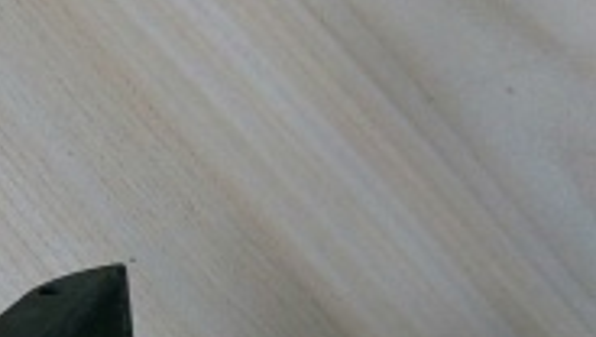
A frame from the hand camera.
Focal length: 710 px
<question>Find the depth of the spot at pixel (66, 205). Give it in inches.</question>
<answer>It's 5.7 in away.</answer>
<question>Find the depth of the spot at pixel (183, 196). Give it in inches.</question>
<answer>It's 5.6 in away.</answer>
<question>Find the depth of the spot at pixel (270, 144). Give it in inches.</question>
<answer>It's 5.6 in away.</answer>
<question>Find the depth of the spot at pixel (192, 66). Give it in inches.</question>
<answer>It's 5.8 in away.</answer>
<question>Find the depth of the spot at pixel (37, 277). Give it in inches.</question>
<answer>It's 5.5 in away.</answer>
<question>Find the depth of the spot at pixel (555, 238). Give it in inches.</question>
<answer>It's 5.2 in away.</answer>
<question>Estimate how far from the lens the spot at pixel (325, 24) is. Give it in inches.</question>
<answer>I'd estimate 5.8 in.</answer>
